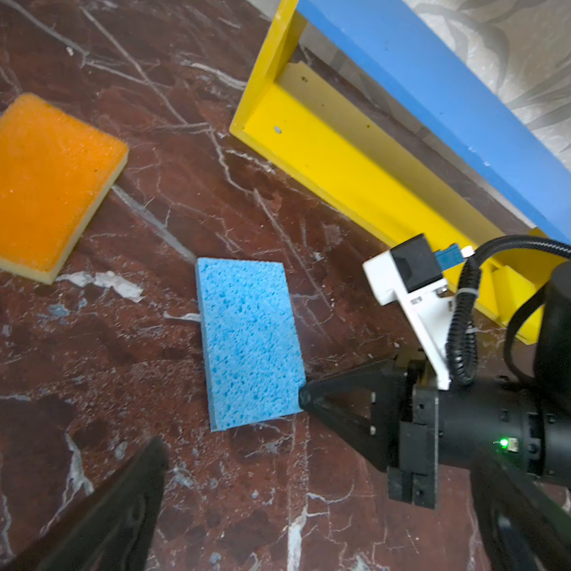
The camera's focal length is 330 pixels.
Which sits closer to the frame's left border: the thick yellow sponge at pixel (6, 208) or the blue sponge at pixel (255, 370)?
The thick yellow sponge
To slide the thick yellow sponge at pixel (6, 208) until it touches the blue sponge at pixel (255, 370), which way, left or right, must the thick yellow sponge at pixel (6, 208) be pushed as seen in the image?
Right
Calling sorted(objects, key=lambda o: o.y) on pixel coordinates with y pointing down, which is first, the blue sponge at pixel (255, 370) or the thick yellow sponge at pixel (6, 208)?
The thick yellow sponge
